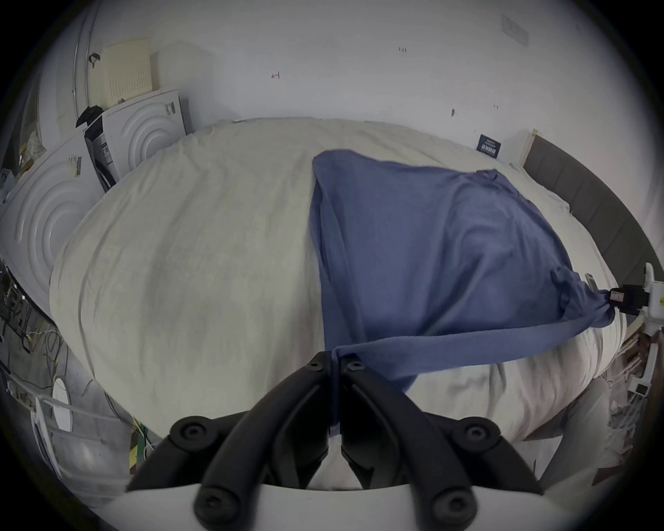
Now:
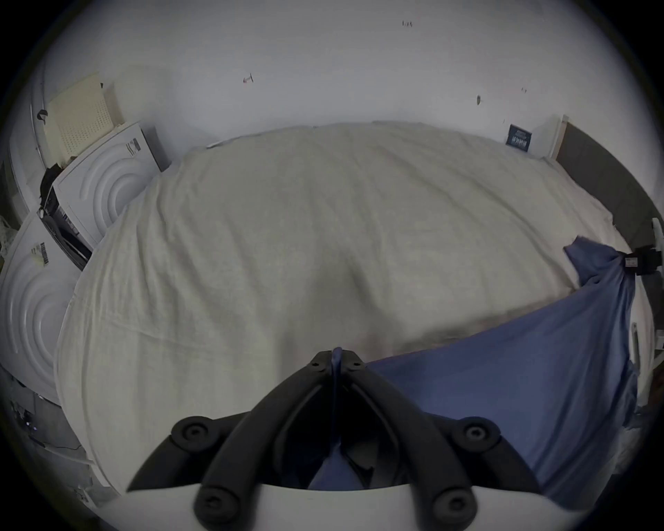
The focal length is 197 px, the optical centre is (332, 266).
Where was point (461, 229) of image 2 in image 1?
[398, 161]
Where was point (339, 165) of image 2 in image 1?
[333, 135]
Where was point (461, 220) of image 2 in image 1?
[400, 159]
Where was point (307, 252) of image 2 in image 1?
[310, 157]
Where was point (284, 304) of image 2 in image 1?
[296, 168]
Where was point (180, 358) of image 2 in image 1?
[227, 187]
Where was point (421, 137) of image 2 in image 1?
[396, 131]
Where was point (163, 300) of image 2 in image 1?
[216, 172]
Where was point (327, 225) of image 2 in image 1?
[321, 151]
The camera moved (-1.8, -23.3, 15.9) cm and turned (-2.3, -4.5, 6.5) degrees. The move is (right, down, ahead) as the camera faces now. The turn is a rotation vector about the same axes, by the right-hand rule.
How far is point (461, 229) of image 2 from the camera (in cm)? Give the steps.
Match in image 1: (398, 161)
Lens distortion: too large to triangulate
Depth by eye ≈ 22.8 cm
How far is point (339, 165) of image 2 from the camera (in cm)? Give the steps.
Match in image 1: (333, 135)
Lens distortion: too large to triangulate
Depth by eye ≈ 35.5 cm
